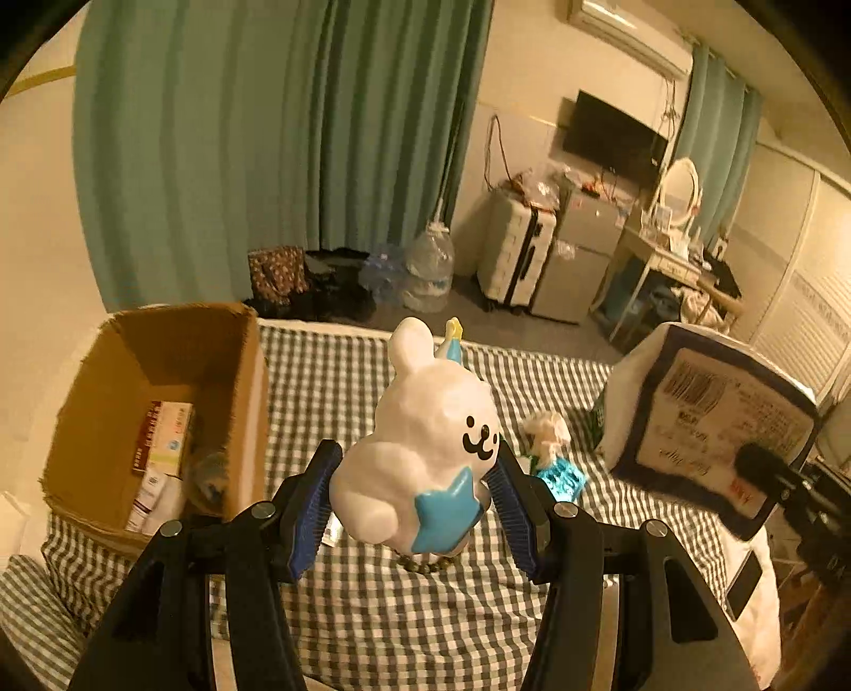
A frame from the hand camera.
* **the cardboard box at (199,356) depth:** 37.3 cm
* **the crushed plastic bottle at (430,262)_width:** 23.6 cm
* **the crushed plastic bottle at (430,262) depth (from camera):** 151.7 cm
